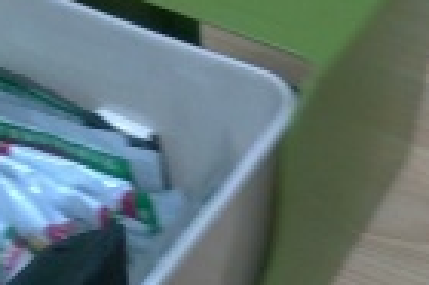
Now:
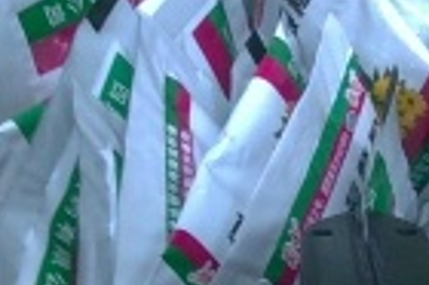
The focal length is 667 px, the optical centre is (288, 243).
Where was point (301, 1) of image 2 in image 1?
out of view
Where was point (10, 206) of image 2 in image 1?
out of view
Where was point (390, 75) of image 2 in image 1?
[35, 234]
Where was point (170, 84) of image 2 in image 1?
out of view
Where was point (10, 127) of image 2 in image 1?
out of view
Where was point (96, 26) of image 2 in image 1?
out of view
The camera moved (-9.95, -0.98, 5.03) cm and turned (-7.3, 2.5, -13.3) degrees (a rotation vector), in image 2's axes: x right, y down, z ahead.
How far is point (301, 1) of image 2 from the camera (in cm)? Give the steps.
In image 1: out of view, so can't triangulate
Depth ~ 14.2 cm
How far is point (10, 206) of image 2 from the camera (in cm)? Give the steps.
In image 1: out of view, so can't triangulate
Depth ~ 10.4 cm
